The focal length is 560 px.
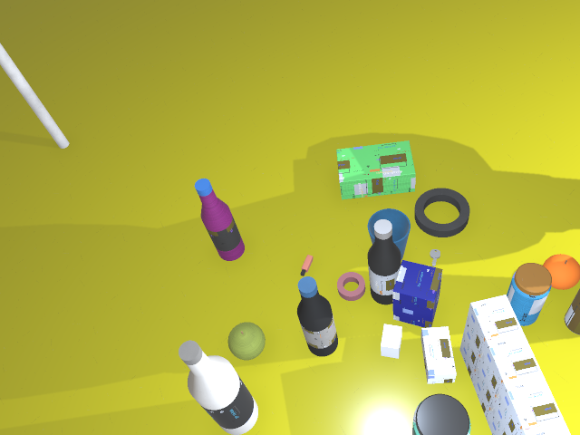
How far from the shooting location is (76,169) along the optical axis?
1.46 metres

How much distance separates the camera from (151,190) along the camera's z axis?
1.38 metres

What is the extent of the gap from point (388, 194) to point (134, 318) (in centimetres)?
61.3

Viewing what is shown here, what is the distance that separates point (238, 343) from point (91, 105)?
3.020 ft

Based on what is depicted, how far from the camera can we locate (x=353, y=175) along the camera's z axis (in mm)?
1226

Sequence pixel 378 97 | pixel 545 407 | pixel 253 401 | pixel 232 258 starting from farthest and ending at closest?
1. pixel 378 97
2. pixel 232 258
3. pixel 253 401
4. pixel 545 407

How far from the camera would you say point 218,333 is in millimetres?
1128

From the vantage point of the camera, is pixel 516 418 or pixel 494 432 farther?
pixel 494 432

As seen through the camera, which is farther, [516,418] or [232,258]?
[232,258]

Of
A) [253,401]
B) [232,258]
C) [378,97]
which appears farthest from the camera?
[378,97]

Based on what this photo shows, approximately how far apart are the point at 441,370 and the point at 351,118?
68.9 centimetres

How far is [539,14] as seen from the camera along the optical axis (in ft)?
5.03

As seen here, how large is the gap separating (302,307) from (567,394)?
0.48 meters

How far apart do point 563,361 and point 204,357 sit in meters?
0.64

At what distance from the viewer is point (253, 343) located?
104.2cm

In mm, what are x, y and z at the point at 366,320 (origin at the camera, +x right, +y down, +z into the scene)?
(149, 201, 1095)

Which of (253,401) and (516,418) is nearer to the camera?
(516,418)

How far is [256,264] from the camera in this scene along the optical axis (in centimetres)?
121.0

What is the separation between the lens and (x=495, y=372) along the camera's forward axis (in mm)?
834

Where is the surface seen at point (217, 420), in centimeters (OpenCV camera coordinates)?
(-12.2, 33.9, 94.0)

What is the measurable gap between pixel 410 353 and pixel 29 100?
1.07 meters

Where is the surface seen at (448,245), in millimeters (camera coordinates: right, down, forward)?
(328, 57, 1163)

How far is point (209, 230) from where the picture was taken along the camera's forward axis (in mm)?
1136
